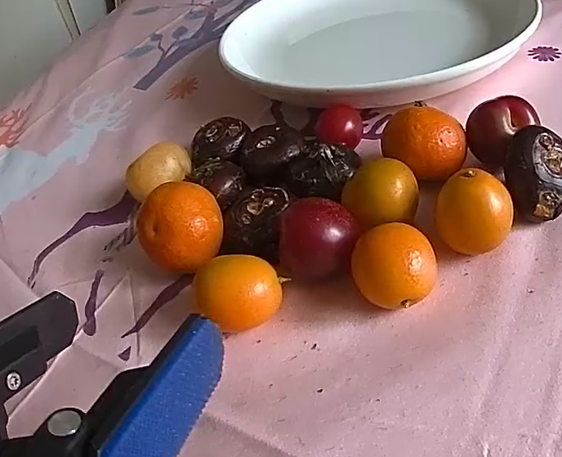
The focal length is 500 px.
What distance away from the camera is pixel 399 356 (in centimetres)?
19.7

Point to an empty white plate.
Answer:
(380, 32)

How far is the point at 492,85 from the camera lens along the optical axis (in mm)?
310

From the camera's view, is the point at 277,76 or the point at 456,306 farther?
the point at 277,76

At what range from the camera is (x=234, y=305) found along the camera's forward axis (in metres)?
0.215

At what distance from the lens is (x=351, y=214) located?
23.4 centimetres

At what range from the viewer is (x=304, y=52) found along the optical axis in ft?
1.326

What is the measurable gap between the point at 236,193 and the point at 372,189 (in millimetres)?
87

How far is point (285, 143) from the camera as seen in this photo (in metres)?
0.295

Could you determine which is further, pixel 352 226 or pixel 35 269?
pixel 35 269

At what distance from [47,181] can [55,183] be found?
0.036 feet

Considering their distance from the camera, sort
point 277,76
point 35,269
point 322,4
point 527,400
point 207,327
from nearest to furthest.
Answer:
point 207,327 < point 527,400 < point 35,269 < point 277,76 < point 322,4

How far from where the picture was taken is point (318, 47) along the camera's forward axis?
1.333 ft

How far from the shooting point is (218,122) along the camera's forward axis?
1.069 feet

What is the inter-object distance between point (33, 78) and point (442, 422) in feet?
1.885

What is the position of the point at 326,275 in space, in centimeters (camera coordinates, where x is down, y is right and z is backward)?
(2.1, 2.0, -22.2)

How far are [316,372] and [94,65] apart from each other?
1.484ft

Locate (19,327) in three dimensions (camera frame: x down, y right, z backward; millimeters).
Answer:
(30, -79, -132)

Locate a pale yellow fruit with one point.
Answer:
(157, 169)
